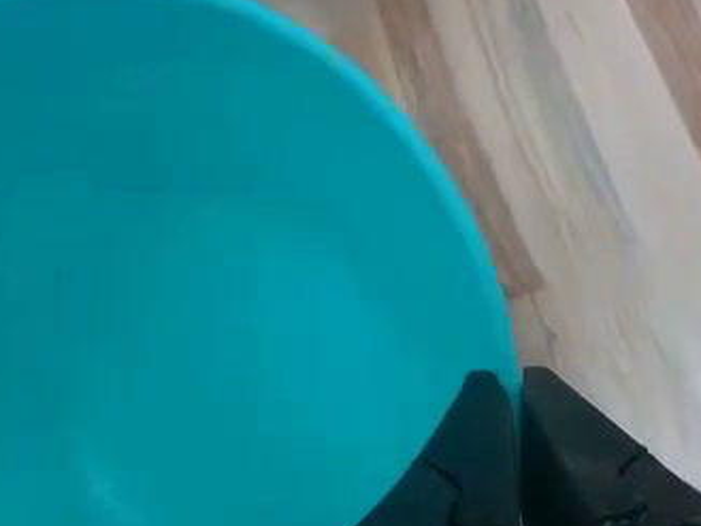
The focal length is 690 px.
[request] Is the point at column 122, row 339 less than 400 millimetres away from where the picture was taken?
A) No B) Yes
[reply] B
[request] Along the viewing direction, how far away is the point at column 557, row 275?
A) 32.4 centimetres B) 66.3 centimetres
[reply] A
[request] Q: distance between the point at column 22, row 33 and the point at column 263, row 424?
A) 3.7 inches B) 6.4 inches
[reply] A
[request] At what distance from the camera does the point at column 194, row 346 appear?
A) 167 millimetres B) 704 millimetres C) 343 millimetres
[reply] A
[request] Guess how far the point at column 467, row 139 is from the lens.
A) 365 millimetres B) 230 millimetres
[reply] A
